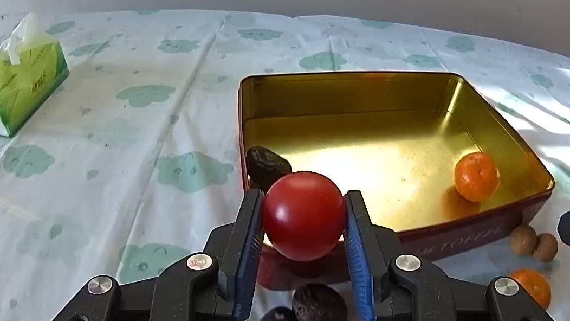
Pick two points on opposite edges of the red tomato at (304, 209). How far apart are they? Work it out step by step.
Real size: about 3.1 cm
Edges: (304, 171), (304, 261)
Size in pixels = 261 - 171 = 90 px
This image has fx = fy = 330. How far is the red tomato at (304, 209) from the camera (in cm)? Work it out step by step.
Distance from the camera = focal length * real size / size in pixels = 330 * 3.1 / 90 = 11.4 cm
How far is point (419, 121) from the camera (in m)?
0.342
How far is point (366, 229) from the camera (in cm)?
9.1
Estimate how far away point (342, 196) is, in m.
0.112
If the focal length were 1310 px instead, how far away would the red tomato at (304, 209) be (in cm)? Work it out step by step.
Distance from the camera = focal length * real size / size in pixels = 1310 * 3.1 / 90 = 45.1 cm
